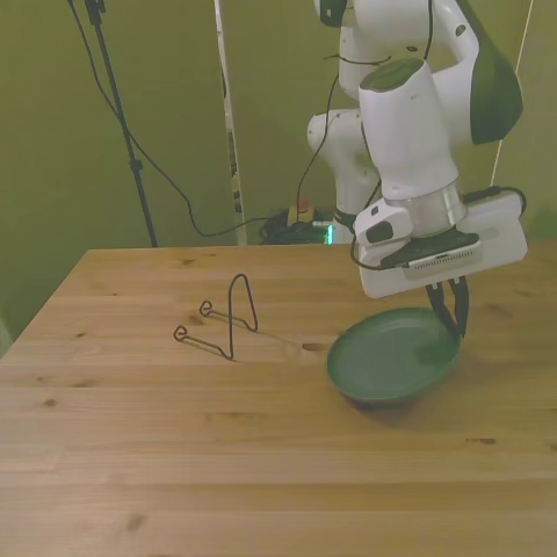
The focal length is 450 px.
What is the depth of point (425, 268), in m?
0.549
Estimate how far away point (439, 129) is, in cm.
45.9
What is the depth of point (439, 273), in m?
0.550
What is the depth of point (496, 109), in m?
0.493
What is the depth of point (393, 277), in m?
0.560
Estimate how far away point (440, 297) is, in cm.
57.4
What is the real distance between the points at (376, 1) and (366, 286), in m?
0.393
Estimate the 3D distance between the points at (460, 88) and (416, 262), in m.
0.201
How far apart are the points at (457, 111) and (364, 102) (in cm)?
11.8
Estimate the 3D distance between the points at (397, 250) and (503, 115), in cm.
18.6
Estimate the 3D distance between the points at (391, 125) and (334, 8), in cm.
44.4
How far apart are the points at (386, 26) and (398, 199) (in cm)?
30.1
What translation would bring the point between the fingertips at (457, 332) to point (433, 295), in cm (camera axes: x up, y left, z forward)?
5.2, 4.4, -3.5
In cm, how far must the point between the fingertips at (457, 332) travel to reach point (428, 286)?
9.1
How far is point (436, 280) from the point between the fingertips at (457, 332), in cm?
9.9
